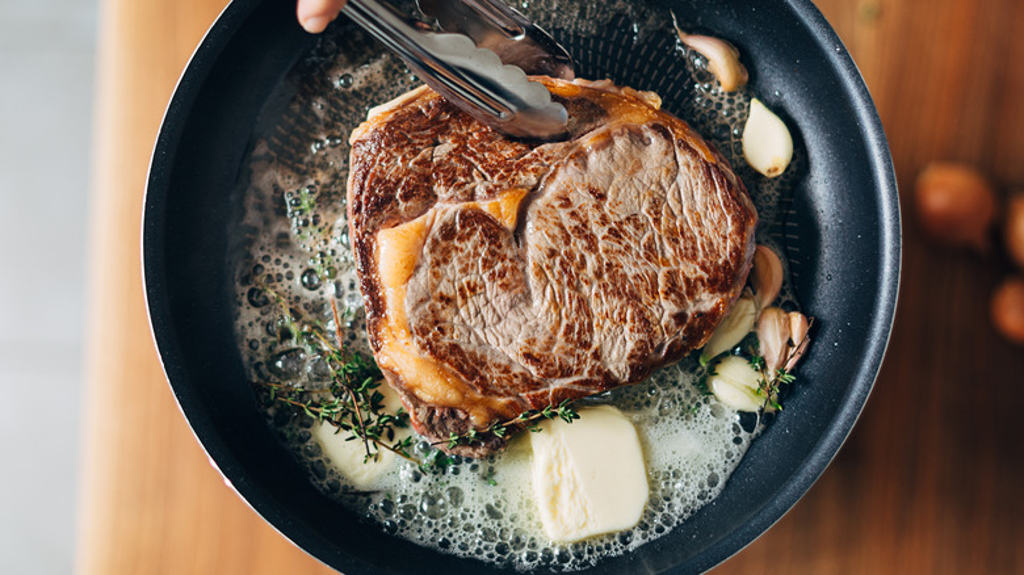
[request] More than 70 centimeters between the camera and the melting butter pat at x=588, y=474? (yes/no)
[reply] no
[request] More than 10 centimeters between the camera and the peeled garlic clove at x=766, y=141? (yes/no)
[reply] yes
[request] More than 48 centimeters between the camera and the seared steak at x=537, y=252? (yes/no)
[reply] no
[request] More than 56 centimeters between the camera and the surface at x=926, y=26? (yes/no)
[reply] no
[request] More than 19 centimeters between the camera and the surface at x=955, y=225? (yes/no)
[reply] yes
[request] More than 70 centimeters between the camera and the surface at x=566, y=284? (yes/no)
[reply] no
